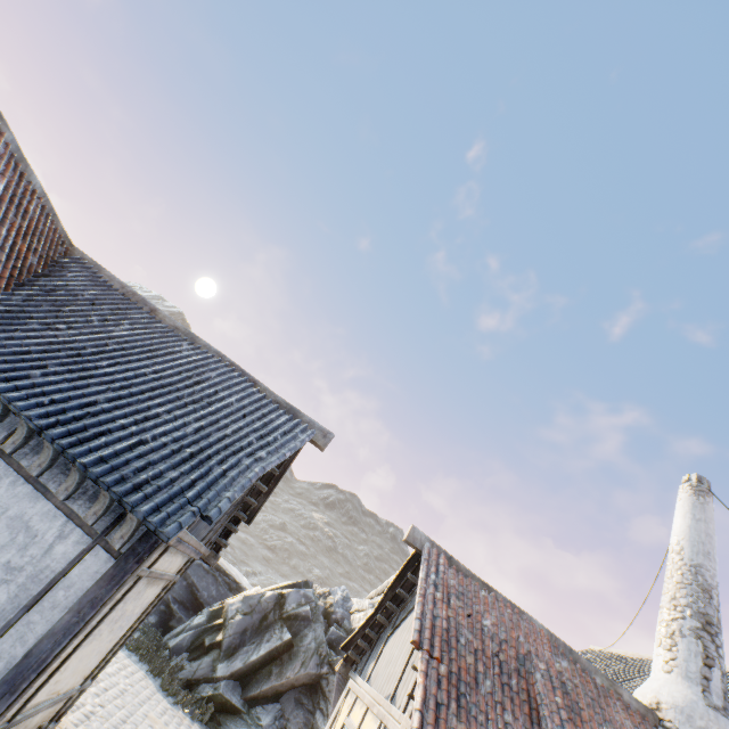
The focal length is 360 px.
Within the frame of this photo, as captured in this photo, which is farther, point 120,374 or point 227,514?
point 227,514

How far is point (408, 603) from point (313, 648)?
6444 mm

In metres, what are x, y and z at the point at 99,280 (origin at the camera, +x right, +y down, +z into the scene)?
(-6.01, -1.90, 8.27)

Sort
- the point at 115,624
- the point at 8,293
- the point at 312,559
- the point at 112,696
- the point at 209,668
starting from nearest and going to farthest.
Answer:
the point at 115,624 < the point at 8,293 < the point at 112,696 < the point at 209,668 < the point at 312,559

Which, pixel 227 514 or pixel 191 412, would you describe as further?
pixel 227 514

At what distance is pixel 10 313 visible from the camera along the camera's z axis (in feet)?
19.3

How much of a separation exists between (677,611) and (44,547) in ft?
40.4

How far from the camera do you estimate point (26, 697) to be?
412cm

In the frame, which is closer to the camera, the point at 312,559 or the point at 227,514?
the point at 227,514

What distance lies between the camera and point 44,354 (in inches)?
217

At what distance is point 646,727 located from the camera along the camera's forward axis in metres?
6.95

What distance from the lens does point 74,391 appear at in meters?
5.23

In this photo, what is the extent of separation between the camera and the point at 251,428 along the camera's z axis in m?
6.62

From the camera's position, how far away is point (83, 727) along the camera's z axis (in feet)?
20.8

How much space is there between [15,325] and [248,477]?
14.3 ft

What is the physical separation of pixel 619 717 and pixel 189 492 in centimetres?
874

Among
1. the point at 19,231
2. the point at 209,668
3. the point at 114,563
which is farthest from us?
the point at 209,668

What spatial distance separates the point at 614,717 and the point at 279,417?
8.33 metres

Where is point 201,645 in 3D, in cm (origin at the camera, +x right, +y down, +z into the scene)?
(-549, 944, 1225)

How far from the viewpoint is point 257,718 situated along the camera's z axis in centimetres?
1055

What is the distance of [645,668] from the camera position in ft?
37.4

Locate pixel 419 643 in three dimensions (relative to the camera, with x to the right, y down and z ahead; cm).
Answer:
(83, 421, 550)

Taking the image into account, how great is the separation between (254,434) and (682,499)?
1185cm
